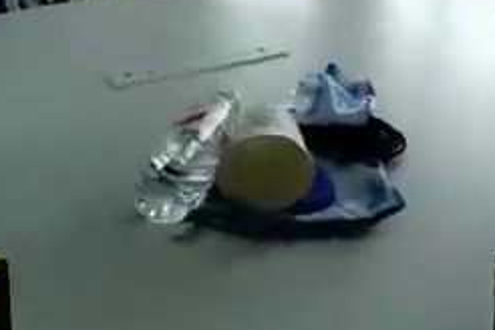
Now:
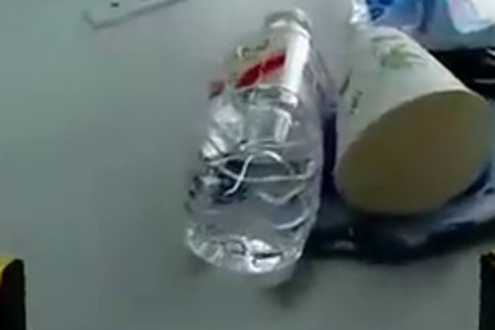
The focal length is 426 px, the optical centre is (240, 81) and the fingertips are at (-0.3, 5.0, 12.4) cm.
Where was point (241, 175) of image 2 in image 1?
[169, 174]
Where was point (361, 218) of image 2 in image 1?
[232, 208]
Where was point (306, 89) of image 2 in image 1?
[215, 133]
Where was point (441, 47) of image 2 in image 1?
[320, 122]
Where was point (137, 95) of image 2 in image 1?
[128, 132]
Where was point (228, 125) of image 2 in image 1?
[168, 147]
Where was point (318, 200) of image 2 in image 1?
[206, 193]
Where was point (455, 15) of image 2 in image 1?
[335, 101]
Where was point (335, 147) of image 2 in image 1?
[220, 167]
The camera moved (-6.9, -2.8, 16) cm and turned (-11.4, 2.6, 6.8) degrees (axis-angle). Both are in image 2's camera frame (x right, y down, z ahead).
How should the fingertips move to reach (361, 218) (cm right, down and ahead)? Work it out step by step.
Same point in image 1: (232, 208)
Lens distortion: large, but it mostly cancels out here
Corrected for the turn = (232, 208) rotated by (11.4, -2.6, -6.8) degrees = (223, 121)
Shift in x = 223 − 361 = -138 px
Pixels from centre = 223 − 240 = -17 px
Depth = (focal length × move right − pixels from centre × move ahead) ÷ shift = (426 × (-6.9) − (-17) × 16) ÷ (-138) = (-2939.4 − (-272)) ÷ (-138) = -2667.4 ÷ (-138) = 19.3 cm
Right of the camera ≈ 5.9 cm
Down from the camera ≈ 6.6 cm
From the fingertips = (right, down, depth) − fingertips = (5.9, 6.6, 19.3) − (-0.3, 5.0, 12.4) = (6.2, 1.6, 6.9) cm
Between the fingers? no
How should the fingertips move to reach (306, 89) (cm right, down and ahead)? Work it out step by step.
Same point in image 1: (215, 133)
Lens distortion: small
Corrected for the turn = (215, 133) rotated by (11.4, -2.6, -6.8) degrees = (197, 52)
Shift in x = 197 − 306 = -109 px
Pixels from centre = 197 − 240 = -43 px
Depth = (focal length × move right − pixels from centre × move ahead) ÷ shift = (426 × (-6.9) − (-43) × 16) ÷ (-109) = (-2939.4 − (-688)) ÷ (-109) = -2251.4 ÷ (-109) = 20.7 cm
Right of the camera = (x − centre x) × depth ÷ focal length = (306 − 240) × 20.7 ÷ 426 = 3.2 cm
Down from the camera = (y − centre y) × depth ÷ focal length = (89 − 81) × 20.7 ÷ 426 = 0.4 cm
From the fingertips = (right, down, depth) − fingertips = (3.2, 0.4, 20.7) − (-0.3, 5.0, 12.4) = (3.5, -4.6, 8.3) cm
Between the fingers? no
